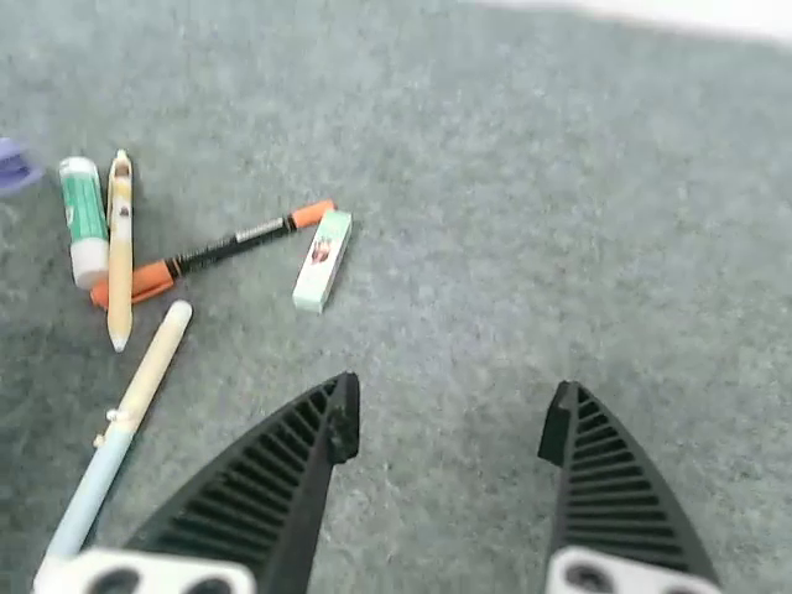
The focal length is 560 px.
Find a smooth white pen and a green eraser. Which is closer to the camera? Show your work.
Smooth white pen: at (125, 420), depth ≈ 26.5 cm
Green eraser: at (328, 246), depth ≈ 31.8 cm
Compare the depths: 26.5 < 31.8
Answer: smooth white pen
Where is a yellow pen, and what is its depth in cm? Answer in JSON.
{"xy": [119, 186], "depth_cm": 32.8}
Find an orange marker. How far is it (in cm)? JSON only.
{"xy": [152, 279], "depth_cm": 30.1}
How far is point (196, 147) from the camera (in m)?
0.360
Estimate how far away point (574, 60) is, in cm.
43.3
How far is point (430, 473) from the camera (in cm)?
26.8
